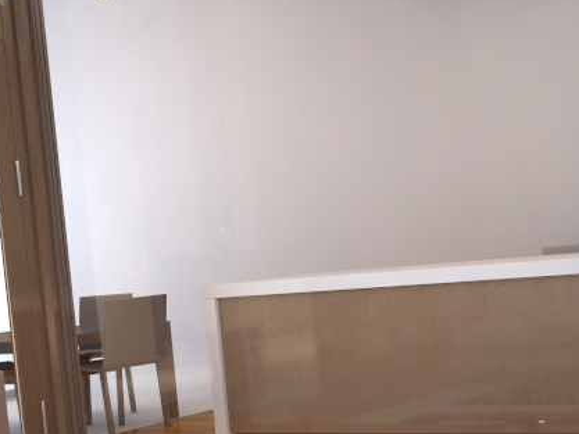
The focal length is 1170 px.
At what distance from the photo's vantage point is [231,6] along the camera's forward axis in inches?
180

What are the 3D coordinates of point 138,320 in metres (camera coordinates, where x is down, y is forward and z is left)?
(0.43, 4.93, 0.60)

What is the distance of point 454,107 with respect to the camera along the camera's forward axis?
399 centimetres

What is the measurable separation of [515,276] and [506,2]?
90 centimetres

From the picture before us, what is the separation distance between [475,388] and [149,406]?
1.53 metres

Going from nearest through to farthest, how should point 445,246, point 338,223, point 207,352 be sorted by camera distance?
point 445,246 < point 338,223 < point 207,352

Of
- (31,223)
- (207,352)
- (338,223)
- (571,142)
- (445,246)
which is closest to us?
(571,142)

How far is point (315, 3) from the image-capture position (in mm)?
4339

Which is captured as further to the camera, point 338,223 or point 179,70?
point 179,70

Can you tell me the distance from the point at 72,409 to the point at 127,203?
0.93 metres

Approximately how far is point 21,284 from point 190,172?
907 millimetres

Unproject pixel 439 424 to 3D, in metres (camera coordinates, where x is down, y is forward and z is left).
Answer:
(0.73, 4.06, -0.53)

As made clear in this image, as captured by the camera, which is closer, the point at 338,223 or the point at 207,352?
the point at 338,223

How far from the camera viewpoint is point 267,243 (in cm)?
451

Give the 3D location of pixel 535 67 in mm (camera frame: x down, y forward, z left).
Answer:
(-493, 3803, -784)

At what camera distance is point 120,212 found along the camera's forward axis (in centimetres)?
497

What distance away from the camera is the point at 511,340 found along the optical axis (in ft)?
12.7

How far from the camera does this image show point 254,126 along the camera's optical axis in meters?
4.53

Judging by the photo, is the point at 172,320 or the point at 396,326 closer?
the point at 396,326

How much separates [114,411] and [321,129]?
1551 mm

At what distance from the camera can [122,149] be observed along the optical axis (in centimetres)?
494

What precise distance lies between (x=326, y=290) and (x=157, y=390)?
951 mm

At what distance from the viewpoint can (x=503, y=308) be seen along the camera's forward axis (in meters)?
3.89
